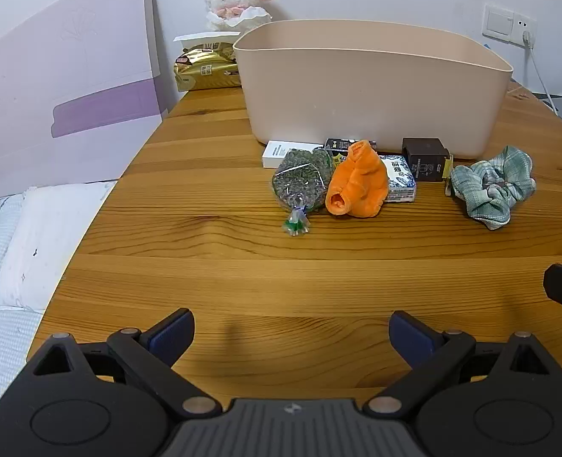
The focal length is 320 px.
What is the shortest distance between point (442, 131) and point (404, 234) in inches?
5.11

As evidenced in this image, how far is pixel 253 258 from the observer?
0.244 meters

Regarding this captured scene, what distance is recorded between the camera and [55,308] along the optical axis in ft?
0.724

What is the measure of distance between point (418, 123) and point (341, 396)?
25.8 cm

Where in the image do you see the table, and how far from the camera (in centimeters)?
(216, 266), 24.1 centimeters

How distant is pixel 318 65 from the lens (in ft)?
0.846

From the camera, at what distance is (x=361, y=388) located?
165 mm

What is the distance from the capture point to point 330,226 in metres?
0.260

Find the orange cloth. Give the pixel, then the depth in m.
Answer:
(358, 181), 0.246 m

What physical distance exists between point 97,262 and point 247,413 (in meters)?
0.256

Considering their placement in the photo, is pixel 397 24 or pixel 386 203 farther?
pixel 397 24

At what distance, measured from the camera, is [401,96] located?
264mm

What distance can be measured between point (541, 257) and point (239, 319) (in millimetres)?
263

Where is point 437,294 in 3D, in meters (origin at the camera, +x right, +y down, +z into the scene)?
(0.112, 0.047, 0.203)

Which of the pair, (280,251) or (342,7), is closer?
(280,251)

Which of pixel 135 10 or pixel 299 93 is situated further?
pixel 135 10

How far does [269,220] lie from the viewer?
0.272m

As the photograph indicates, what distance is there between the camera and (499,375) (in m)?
0.058

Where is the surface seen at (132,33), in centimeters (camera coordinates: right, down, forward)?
(-34.2, -44.2, 56.1)

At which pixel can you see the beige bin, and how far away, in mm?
(373, 92), 267 mm
